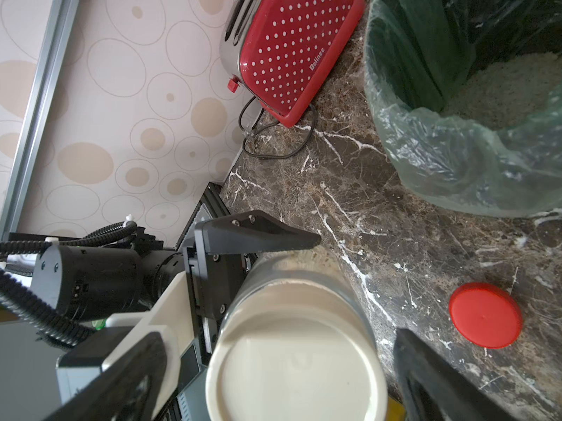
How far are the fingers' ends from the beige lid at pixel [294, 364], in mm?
15 mm
